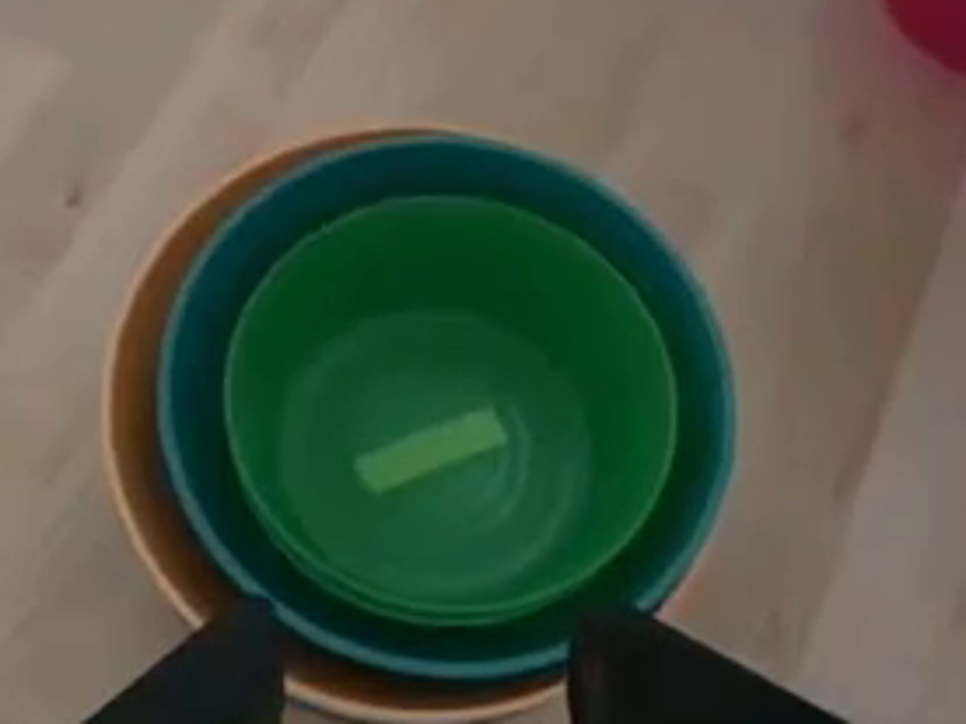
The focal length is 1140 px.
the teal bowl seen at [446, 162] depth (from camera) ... 12.6 in
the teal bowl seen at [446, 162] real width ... 6.0 in
